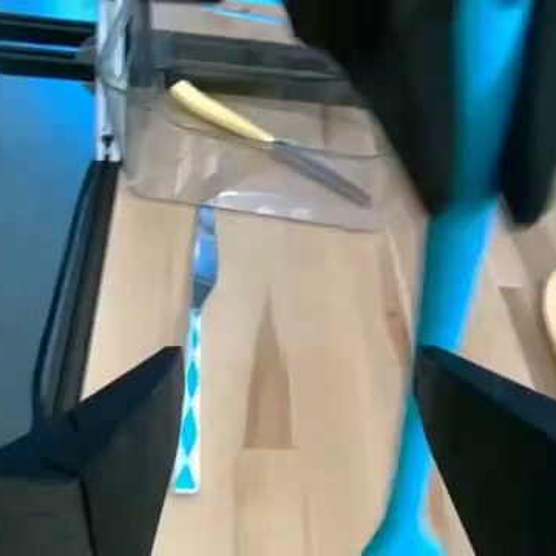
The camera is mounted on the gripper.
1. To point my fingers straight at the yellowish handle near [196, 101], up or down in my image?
Up.
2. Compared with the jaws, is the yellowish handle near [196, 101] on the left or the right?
Left.
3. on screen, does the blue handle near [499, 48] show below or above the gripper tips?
Above.
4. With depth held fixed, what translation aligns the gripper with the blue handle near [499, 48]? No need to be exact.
36 mm right and 64 mm up.
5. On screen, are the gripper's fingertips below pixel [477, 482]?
No.
